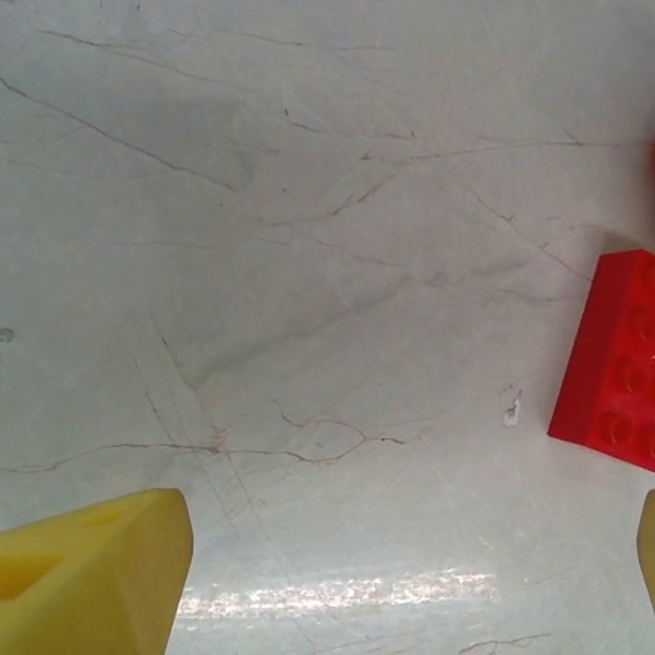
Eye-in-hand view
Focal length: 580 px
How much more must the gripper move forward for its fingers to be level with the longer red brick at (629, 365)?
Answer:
8.0 centimetres or so.
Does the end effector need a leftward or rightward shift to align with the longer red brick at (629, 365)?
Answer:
right
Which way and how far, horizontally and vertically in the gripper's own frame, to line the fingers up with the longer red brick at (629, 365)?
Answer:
Move 6.5 centimetres right and 2.1 centimetres down.
